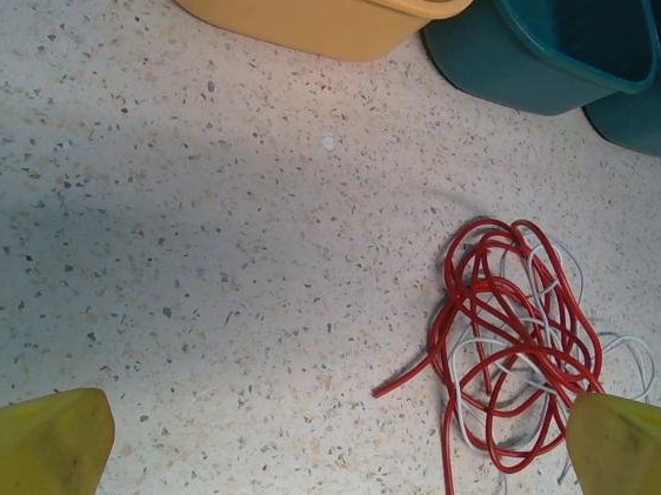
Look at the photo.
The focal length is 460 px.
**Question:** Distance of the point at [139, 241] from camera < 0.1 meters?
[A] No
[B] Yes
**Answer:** A

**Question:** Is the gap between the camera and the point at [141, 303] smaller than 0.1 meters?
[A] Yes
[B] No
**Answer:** B

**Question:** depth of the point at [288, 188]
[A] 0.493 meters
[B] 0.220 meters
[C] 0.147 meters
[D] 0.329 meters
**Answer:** B

